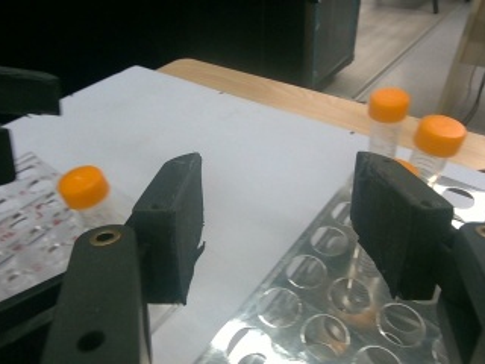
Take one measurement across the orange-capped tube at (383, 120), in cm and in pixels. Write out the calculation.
True span ≈ 1.6 cm
Edge pixels: (370, 118), (400, 124)
Span in pixels = sqrt((400 - 370)^2 + (124 - 118)^2) = 31 px
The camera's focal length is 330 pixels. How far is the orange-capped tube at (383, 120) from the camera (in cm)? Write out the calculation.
Depth = focal length * true span / span in pixels = 330 * 1.6 / 31 = 17.0 cm
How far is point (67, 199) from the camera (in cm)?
15.2
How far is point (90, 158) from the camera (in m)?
0.38
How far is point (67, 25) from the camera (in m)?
0.94
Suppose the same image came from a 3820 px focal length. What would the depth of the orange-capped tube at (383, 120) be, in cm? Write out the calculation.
Depth = focal length * true span / span in pixels = 3820 * 1.6 / 31 = 197.2 cm
